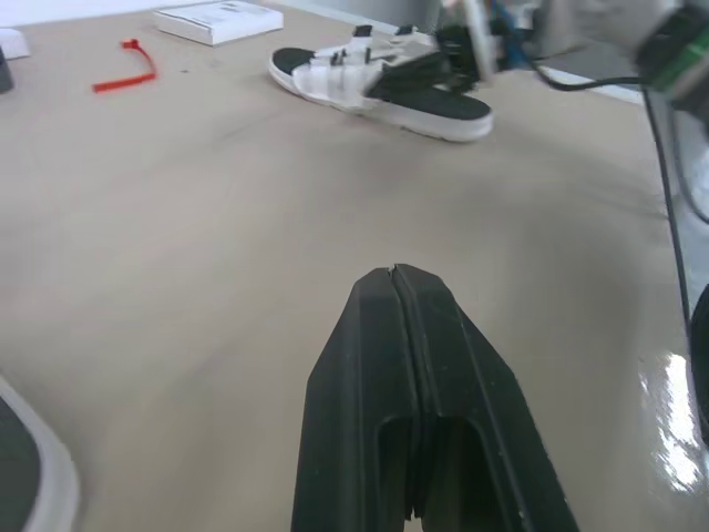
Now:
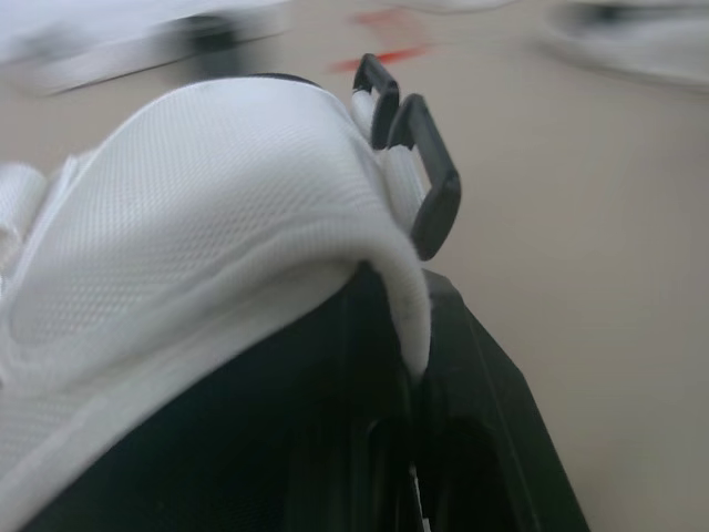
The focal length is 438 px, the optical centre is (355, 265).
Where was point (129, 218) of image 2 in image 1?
out of view
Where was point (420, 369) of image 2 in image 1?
out of view
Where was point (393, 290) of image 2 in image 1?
out of view
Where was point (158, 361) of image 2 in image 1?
out of view
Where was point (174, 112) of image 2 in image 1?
out of view
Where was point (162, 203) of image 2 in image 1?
out of view
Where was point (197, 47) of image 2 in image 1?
out of view
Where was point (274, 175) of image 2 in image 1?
out of view
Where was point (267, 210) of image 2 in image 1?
out of view
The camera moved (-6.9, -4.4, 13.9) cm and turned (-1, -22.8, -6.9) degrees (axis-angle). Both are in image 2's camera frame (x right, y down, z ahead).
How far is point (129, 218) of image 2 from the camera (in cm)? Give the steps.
Match in image 1: out of view, so can't triangulate
Depth ≈ 7.1 cm
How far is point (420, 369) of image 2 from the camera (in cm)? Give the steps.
Match in image 1: out of view, so can't triangulate
Depth ≈ 6.2 cm
